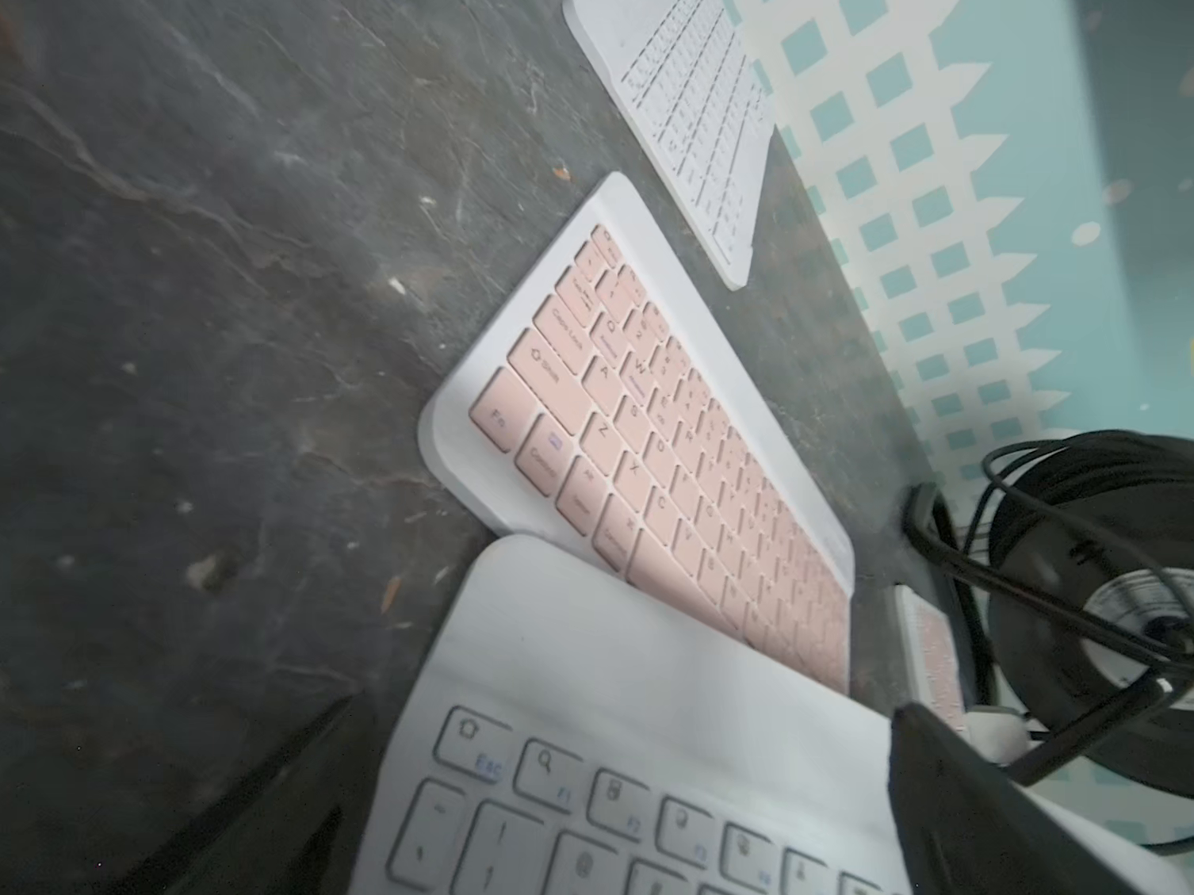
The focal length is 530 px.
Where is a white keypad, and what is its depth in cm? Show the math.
Pixel: (474, 747)
Opposite edges: (442, 731), (509, 758)
Span in pixels = sqrt((509 - 442)**2 + (758 - 731)**2) = 72 px
True span ~ 1.5 cm
Depth = focal length * true span / span in pixels = 530 * 1.5 / 72 = 11.0 cm
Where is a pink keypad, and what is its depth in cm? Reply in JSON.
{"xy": [612, 427], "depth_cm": 17.1}
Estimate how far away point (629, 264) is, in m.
0.206
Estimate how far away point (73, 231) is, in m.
0.082
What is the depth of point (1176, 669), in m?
0.366
